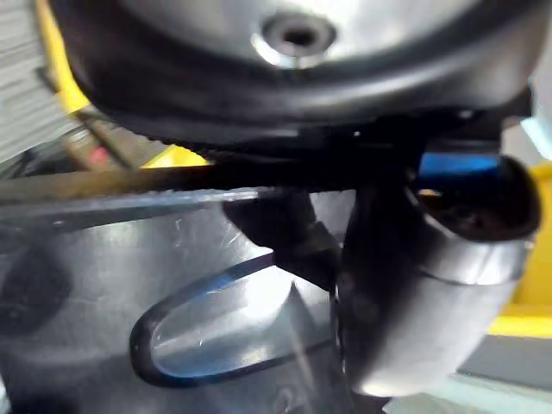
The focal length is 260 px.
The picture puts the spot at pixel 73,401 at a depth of 0.060m.
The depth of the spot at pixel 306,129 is 0.044m.
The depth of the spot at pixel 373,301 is 0.053m.
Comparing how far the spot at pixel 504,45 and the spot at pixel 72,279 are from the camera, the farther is the spot at pixel 72,279.
